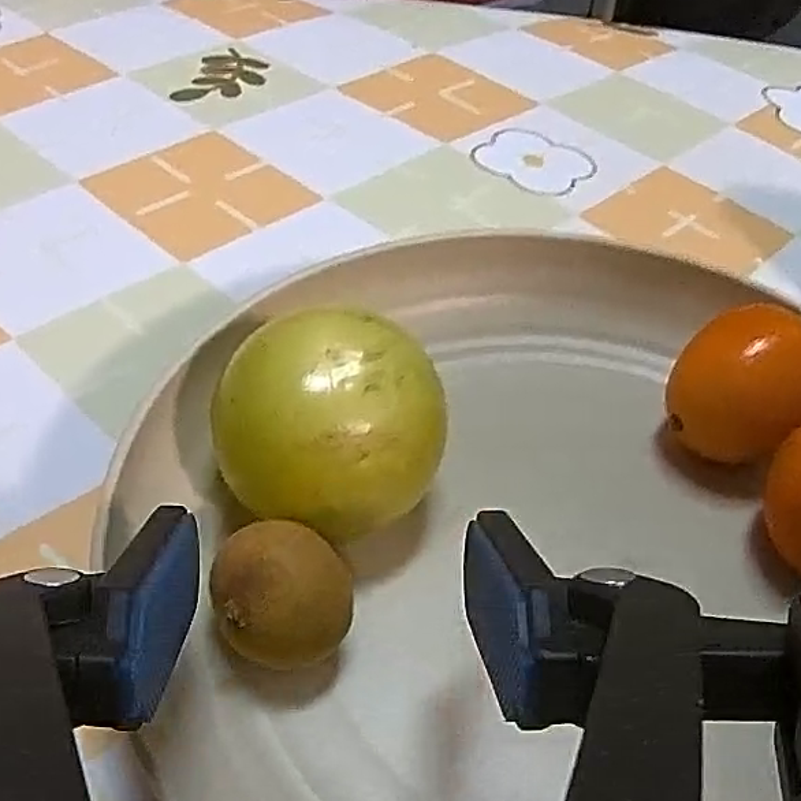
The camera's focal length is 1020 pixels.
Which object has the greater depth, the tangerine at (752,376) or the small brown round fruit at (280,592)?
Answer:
The tangerine is the farther one.
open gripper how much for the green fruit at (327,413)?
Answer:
Approximately 4.5cm.
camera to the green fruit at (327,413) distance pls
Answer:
The green fruit at (327,413) sits about 18.6cm away.
